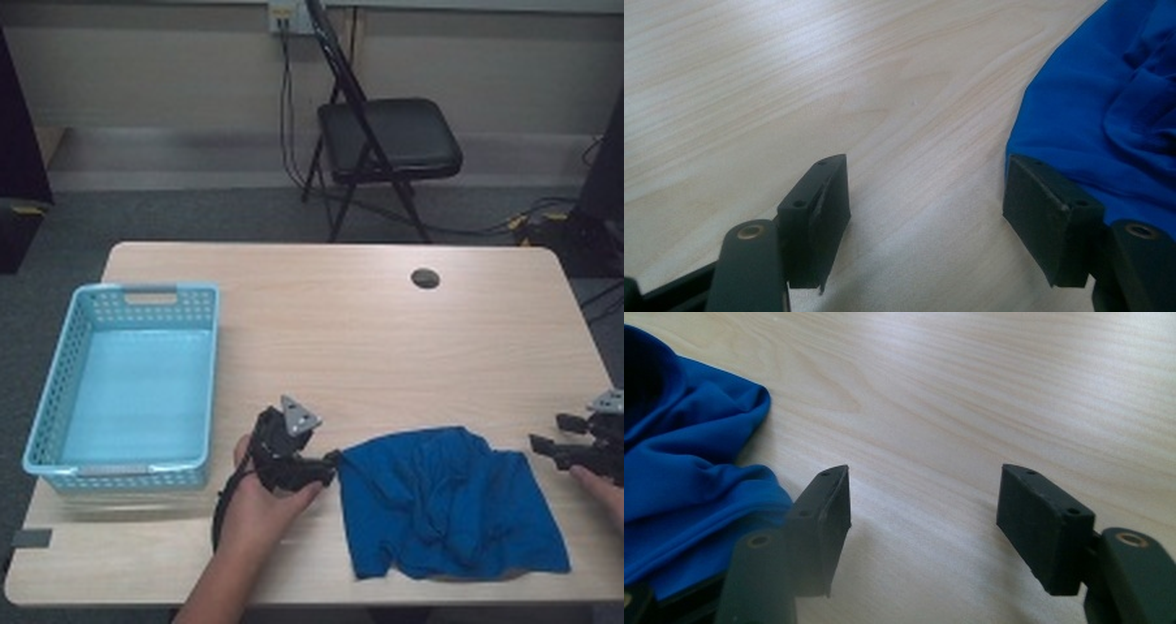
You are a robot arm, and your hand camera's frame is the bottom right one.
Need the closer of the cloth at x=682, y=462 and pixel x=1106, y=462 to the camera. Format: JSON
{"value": "cloth at x=682, y=462"}
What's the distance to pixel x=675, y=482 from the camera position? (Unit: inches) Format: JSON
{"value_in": 3.9}
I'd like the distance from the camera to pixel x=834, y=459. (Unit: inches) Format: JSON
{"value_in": 5.3}
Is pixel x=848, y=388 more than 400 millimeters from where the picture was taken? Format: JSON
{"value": false}
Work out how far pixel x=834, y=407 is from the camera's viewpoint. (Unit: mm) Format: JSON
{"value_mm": 152}
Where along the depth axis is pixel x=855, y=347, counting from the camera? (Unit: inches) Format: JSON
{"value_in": 7.0}
